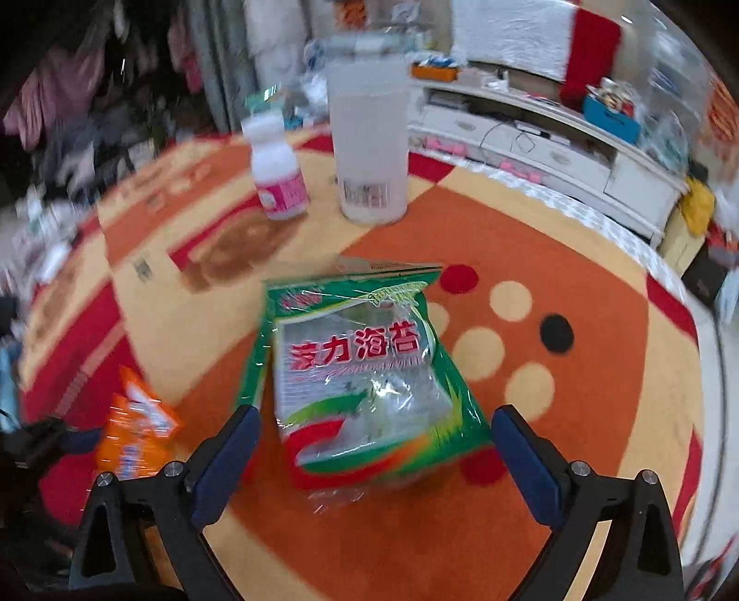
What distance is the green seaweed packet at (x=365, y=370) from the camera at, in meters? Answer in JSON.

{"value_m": 0.14}

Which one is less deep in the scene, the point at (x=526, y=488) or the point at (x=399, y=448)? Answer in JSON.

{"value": "point at (x=526, y=488)"}

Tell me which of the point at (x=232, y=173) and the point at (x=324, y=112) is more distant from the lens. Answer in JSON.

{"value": "point at (x=324, y=112)"}

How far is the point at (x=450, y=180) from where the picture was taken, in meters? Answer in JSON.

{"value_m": 0.28}

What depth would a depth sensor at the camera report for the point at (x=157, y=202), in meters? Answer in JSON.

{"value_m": 0.35}

